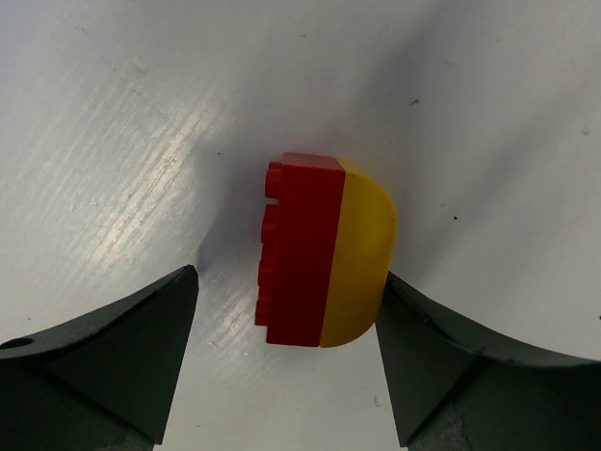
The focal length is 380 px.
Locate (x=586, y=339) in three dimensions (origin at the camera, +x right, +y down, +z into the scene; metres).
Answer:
(0.133, 0.053, 0.173)

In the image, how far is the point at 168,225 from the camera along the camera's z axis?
150mm

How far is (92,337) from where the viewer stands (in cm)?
7.8

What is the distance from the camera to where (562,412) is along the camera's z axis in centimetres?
4.8

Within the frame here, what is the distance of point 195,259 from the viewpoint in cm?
15.5

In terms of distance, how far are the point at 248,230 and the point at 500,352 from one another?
103 mm

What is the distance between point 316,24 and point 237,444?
192 millimetres

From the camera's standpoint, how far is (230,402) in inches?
7.04

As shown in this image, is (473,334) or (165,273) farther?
(165,273)

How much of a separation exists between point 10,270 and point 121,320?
0.10 meters

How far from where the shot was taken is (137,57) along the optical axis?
13.1 centimetres

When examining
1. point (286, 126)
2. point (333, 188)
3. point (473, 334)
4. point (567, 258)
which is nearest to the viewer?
point (473, 334)

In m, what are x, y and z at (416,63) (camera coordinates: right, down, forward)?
(0.041, -0.058, 0.134)

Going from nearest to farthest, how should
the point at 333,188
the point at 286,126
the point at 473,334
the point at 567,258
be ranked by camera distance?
the point at 473,334 < the point at 333,188 < the point at 286,126 < the point at 567,258

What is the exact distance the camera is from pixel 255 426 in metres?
0.18

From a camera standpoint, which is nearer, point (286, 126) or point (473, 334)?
point (473, 334)

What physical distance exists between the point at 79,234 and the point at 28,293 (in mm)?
38

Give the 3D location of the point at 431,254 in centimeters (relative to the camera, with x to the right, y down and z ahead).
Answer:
(5.5, 1.2, 15.8)

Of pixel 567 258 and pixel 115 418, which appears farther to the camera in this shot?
pixel 567 258

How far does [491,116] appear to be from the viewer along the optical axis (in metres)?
0.14

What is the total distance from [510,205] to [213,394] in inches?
6.16

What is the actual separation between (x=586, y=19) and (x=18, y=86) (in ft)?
0.66

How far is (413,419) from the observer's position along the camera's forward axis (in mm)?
97
